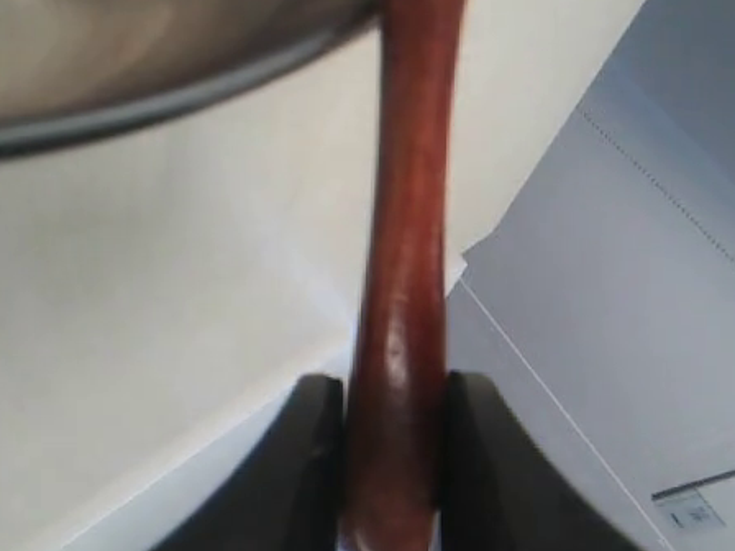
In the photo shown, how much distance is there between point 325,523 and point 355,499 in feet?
0.059

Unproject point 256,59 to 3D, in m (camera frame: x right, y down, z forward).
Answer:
(-0.011, -0.021, 0.080)

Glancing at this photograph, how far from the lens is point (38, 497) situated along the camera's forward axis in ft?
1.360

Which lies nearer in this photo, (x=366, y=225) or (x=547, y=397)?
(x=366, y=225)

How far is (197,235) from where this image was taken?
275mm

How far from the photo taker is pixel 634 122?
82.1cm

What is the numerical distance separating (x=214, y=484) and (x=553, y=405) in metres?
0.795

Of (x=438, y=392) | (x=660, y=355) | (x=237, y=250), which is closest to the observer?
(x=438, y=392)

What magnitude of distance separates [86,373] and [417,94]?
0.255m

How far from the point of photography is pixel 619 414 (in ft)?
4.025

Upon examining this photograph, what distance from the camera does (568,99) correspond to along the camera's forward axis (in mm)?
434

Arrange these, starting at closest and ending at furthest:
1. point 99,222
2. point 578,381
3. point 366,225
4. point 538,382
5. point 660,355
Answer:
point 99,222 < point 366,225 < point 660,355 < point 578,381 < point 538,382

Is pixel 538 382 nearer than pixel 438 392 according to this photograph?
No

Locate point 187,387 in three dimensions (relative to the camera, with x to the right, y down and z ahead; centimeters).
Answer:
(-9.1, 5.7, 42.3)

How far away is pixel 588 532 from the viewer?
78mm

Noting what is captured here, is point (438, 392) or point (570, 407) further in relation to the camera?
point (570, 407)

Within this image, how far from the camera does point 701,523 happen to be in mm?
1272

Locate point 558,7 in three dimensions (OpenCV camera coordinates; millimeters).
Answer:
(76, -106, 311)

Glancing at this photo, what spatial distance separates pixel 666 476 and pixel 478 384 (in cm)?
124.9

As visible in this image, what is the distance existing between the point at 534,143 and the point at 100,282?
286 millimetres

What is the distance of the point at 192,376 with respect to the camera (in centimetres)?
41.1

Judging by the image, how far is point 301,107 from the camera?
0.245 metres

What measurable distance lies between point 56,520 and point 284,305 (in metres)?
0.193
